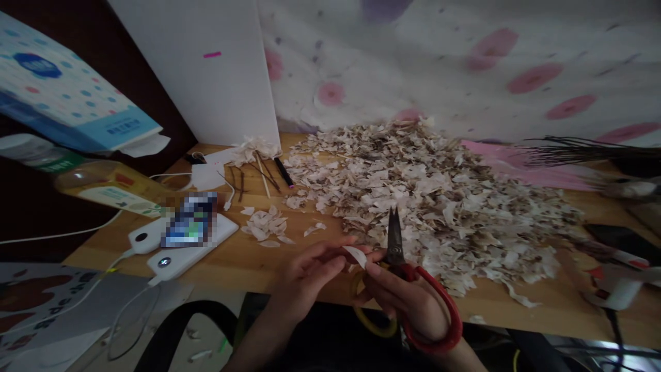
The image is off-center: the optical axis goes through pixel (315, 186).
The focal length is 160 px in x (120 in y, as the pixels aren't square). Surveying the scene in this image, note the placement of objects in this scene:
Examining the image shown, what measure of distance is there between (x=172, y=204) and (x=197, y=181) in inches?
4.29

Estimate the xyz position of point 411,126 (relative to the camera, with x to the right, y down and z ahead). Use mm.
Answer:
(294, -244, 498)

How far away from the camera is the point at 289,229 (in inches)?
13.66

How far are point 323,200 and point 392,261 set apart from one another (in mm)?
224

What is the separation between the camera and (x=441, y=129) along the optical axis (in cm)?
52.1

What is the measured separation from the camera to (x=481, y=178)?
0.422 m

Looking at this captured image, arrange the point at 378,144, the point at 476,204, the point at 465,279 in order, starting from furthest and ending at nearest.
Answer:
the point at 378,144 → the point at 476,204 → the point at 465,279

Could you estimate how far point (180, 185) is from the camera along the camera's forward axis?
0.430m

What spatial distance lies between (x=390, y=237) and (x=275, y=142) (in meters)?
0.412

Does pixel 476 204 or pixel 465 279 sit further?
pixel 476 204

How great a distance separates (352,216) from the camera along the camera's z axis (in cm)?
34.0

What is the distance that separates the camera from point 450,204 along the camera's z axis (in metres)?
0.313

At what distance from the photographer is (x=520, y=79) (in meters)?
0.373

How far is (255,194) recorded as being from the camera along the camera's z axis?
0.410m

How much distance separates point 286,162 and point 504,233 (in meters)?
0.512

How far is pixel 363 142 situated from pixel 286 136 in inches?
10.66

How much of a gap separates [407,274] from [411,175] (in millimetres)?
308

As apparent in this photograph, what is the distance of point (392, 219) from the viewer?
20.8cm

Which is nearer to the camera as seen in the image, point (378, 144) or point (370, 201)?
point (370, 201)

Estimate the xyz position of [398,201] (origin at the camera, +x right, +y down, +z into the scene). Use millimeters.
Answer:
(172, 41, 341)

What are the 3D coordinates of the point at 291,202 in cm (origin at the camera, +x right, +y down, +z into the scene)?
(-5.7, 5.0, 38.5)

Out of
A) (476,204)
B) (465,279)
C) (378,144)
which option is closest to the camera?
(465,279)
